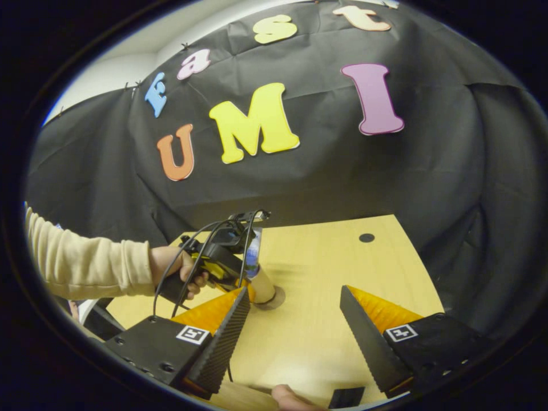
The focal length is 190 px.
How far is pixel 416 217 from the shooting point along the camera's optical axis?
520mm

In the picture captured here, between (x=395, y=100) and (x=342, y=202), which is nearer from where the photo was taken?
(x=395, y=100)

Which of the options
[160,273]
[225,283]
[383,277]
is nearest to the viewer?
[160,273]

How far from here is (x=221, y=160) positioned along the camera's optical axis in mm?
772

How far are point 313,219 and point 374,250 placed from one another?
0.948ft

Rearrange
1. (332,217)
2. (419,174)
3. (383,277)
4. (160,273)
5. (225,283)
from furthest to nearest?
(332,217), (419,174), (383,277), (225,283), (160,273)

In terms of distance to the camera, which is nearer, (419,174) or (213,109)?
(419,174)

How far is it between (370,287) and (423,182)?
438 millimetres

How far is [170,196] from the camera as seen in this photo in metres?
0.999

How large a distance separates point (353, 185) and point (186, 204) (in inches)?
33.43

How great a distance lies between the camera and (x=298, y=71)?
47.7 cm

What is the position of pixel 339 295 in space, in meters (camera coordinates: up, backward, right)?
(-0.237, -0.357, 0.147)

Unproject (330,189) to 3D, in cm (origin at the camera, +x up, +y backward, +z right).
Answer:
(6.3, -61.5, 19.5)

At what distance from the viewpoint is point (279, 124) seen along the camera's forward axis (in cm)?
59.3

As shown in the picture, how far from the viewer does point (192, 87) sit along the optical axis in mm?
682

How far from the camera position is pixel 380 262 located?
404 mm

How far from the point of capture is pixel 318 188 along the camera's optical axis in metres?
0.628

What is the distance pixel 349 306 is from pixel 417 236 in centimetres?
65.9

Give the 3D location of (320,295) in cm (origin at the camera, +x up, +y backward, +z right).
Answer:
(-24.3, -37.4, 10.4)

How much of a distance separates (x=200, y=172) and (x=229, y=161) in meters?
0.188

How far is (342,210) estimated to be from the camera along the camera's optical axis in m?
0.636

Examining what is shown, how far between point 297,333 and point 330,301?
11.5 cm

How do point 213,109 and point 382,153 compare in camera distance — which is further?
point 213,109
